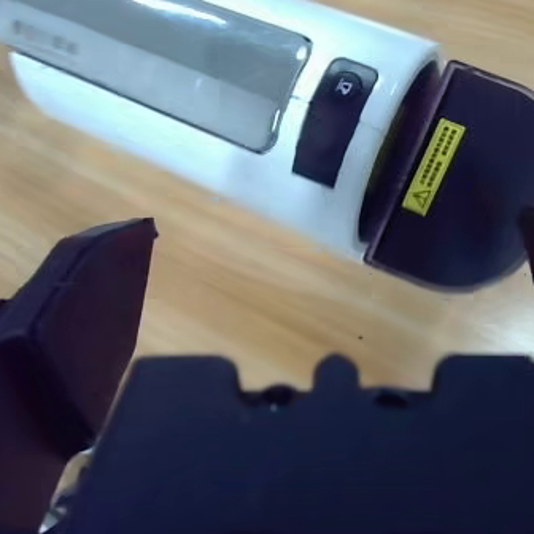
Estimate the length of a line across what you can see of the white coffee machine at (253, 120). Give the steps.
Physical size ≈ 9.3 cm
Opposite edges: (219, 194), (311, 1)
Size in pixels = sqrt((311 - 219)^2 + (194 - 1)^2) = 214 px
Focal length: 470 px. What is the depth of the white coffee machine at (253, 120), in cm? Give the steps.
Depth = focal length * physical size / size in pixels = 470 * 9.3 / 214 = 20.4 cm
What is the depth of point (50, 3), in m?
0.212
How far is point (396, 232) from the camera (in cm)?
22.7
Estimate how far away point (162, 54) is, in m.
0.199
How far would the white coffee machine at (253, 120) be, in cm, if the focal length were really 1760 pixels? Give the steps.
Depth = focal length * physical size / size in pixels = 1760 * 9.3 / 214 = 76.5 cm
